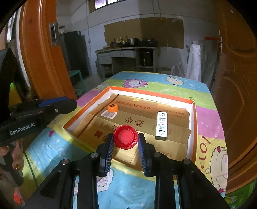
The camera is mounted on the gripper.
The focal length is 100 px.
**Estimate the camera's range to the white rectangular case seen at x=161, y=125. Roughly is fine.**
That's 212 millimetres.

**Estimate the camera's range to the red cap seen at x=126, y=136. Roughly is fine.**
That's 115 millimetres.

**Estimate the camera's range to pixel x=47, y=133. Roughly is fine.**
That's 242 millimetres.

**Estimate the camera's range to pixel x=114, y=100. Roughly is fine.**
That's 338 millimetres.

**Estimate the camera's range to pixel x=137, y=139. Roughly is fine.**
That's 113 millimetres.

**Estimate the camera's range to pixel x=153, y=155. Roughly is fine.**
That's 78 millimetres.

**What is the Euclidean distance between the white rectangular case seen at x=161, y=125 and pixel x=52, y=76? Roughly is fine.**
375 millimetres

